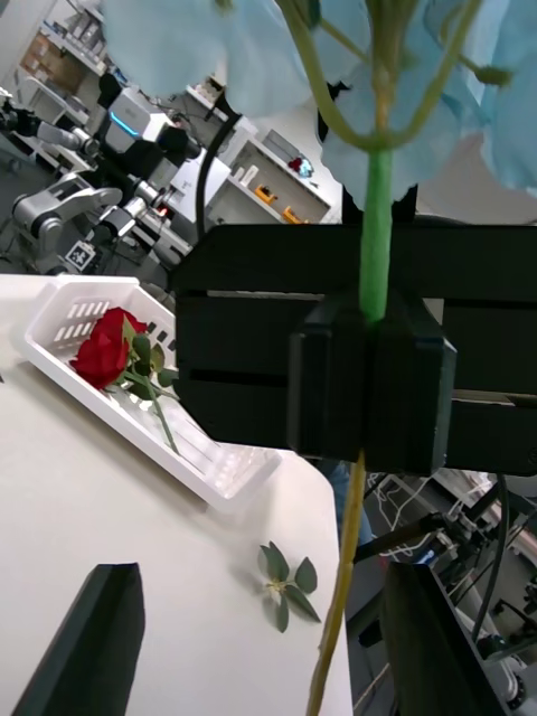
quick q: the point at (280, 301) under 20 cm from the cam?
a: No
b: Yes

b

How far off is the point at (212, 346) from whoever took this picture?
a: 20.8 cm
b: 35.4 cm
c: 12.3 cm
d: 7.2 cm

c

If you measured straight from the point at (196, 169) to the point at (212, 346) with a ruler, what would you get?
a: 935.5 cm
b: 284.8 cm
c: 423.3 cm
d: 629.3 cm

b

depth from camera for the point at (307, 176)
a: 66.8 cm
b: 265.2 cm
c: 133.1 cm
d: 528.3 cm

d

